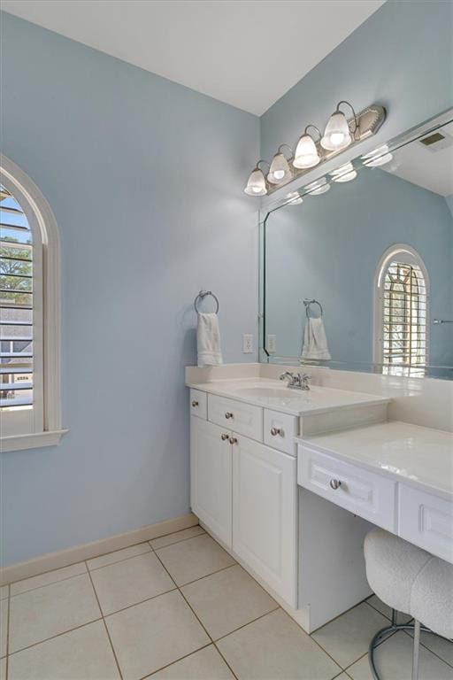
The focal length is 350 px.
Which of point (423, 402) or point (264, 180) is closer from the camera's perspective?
point (423, 402)

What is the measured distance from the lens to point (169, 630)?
1375 mm

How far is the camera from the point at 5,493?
163cm

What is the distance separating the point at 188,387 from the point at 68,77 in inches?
68.2

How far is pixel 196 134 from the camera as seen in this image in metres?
2.13

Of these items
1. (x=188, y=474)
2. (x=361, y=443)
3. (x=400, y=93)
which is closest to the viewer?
(x=361, y=443)

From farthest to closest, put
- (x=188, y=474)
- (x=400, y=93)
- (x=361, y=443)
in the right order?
(x=188, y=474), (x=400, y=93), (x=361, y=443)

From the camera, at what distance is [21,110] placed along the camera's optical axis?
1638mm

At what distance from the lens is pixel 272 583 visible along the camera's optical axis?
1.45 metres

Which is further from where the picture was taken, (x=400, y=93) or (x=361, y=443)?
(x=400, y=93)

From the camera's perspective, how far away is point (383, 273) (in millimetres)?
1583

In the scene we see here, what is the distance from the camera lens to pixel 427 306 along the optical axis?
4.53 feet

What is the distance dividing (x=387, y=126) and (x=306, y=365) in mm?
1217

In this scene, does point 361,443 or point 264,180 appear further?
point 264,180

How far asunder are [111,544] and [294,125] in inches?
102

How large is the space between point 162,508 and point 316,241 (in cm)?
178

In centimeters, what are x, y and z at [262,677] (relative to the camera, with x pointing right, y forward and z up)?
(12, 118, -115)

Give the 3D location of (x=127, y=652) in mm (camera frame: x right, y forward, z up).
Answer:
(-362, 1280, -1148)

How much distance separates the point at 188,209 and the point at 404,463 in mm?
1737

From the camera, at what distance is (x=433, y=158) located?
4.52ft

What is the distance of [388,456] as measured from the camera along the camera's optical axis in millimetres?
1101

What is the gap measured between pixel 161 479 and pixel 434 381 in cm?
152

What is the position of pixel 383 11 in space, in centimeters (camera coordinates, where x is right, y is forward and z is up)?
(70, 156, 147)
